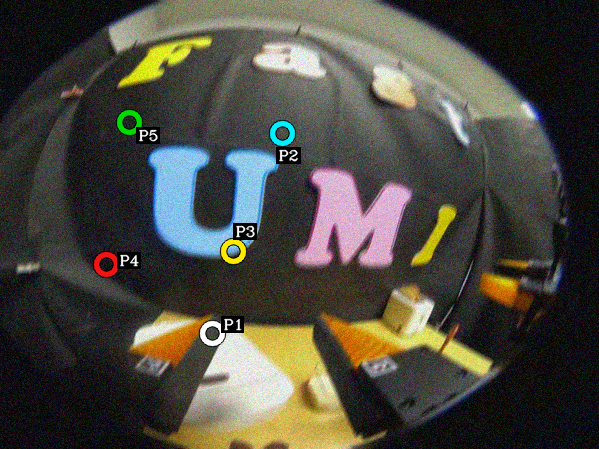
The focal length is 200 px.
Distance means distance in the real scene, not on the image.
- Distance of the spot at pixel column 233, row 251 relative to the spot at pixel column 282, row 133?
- 376 millimetres
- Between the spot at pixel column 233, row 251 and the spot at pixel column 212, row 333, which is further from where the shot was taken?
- the spot at pixel column 233, row 251
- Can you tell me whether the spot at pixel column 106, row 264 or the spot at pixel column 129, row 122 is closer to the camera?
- the spot at pixel column 129, row 122
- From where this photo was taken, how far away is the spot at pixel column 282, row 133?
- 471 millimetres
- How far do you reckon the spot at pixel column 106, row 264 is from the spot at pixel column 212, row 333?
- 649 millimetres
